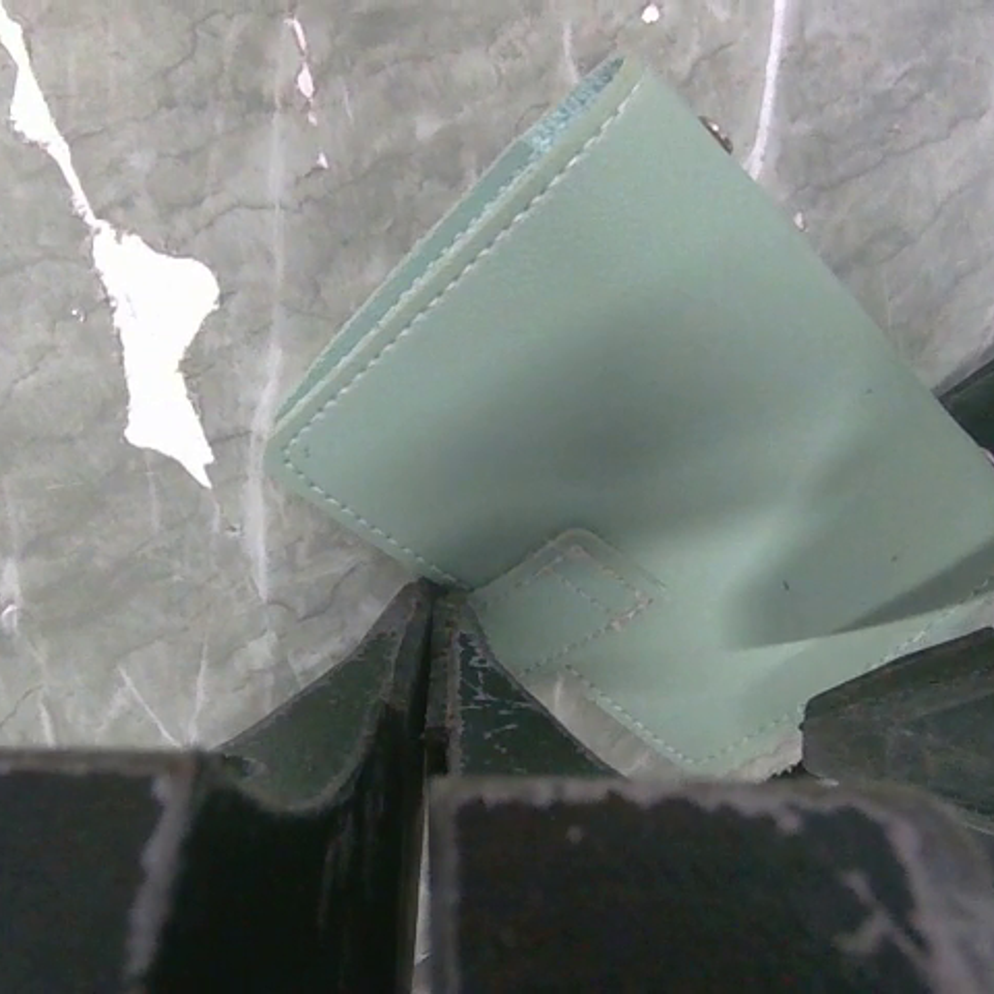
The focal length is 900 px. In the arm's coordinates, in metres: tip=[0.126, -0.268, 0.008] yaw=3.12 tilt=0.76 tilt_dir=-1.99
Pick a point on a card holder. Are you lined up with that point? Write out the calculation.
Card holder: pixel (632, 394)
Going straight down, the gripper lands at: (428, 600)
Gap right in the picture ~ 0.018 m
Gap up in the picture ~ 0.037 m
Picture right, in the arm's axes = (cos(yaw), sin(yaw)) = (cos(3.12), sin(3.12)) = (-1.000, 0.022)
Picture up, in the arm's axes = (-sin(yaw), cos(yaw)) = (-0.022, -1.000)
Move = gap right * picture right + gap up * picture up = 0.018 * (-1.000, 0.022) + 0.037 * (-0.022, -1.000) = (-0.019, -0.037) m
Target = tip + move = (0.126, -0.268) + (-0.019, -0.037) = (0.107, -0.305) m
Length of the move = sqrt((-0.019)**2 + (-0.037)**2) = 0.042 m
Lined up (within 0.02 m)? 0.042 >= 0.02, so no
